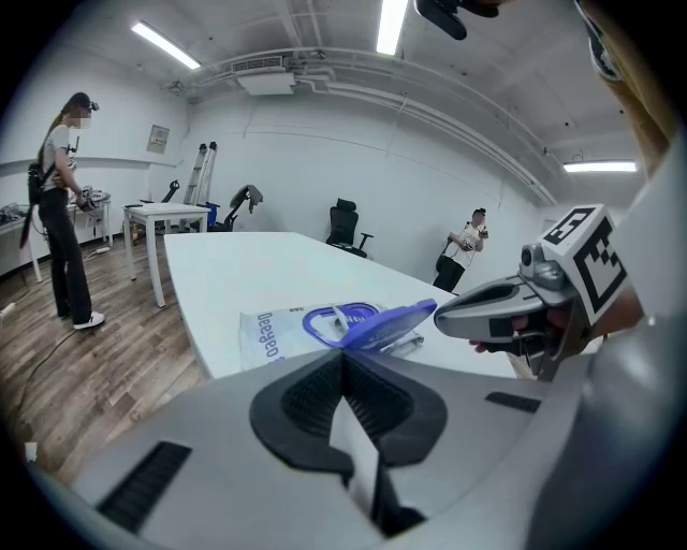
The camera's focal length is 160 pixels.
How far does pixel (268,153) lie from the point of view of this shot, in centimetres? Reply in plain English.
The distance from the camera to pixel (268,153) is 237.1 cm.
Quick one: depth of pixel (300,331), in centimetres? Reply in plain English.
Measured from the camera, pixel (300,331) is 16.2 cm away.
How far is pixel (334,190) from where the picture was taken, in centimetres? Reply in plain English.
From the viewpoint of this photo, pixel (334,190) is 255.6 cm away.
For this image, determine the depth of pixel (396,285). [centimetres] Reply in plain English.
Relative to the camera, pixel (396,285) sits at a depth of 47.1 cm.
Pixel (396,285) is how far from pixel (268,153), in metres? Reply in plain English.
From pixel (268,153) to pixel (396,285) it is 3.222 m.
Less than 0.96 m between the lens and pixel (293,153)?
no
